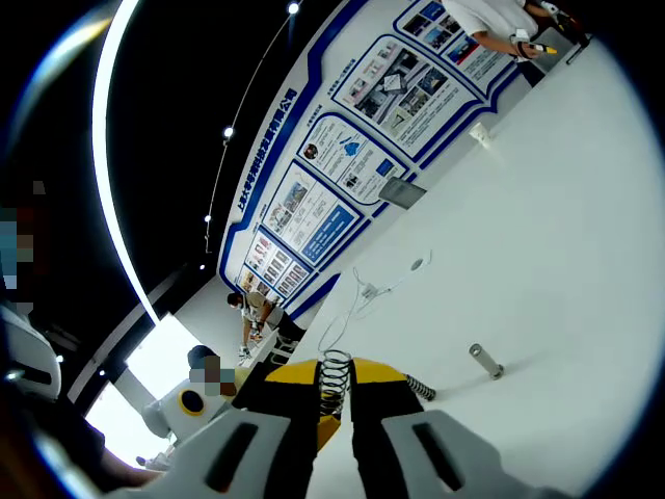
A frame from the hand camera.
Taking depth into account, the surface at column 467, row 121 and the surface at column 170, row 375 are 19 feet apart.
The surface at column 294, row 343 appears at a camera distance of 8 feet.
Seen from the camera, the surface at column 326, row 106 lies at a depth of 6 feet.
Of the surface at column 497, row 142 and the surface at column 168, row 290, the camera is closer to the surface at column 497, row 142.
The surface at column 170, row 375 is at a depth of 9 feet.
The distance between the lens and the surface at column 467, row 121 is 5 feet.
In this image, the depth of the surface at column 271, row 184 is roughly 9 feet.
